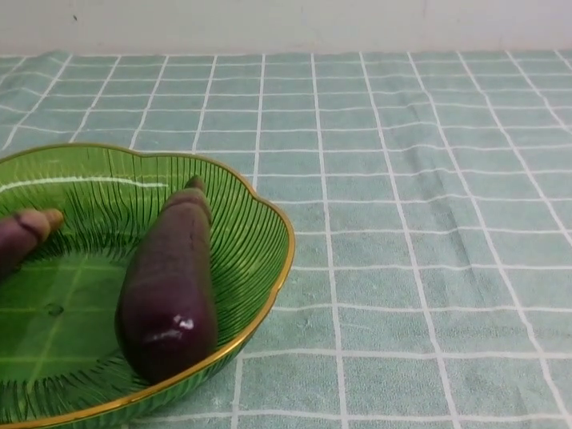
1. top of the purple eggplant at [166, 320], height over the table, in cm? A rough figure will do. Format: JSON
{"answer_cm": 5}
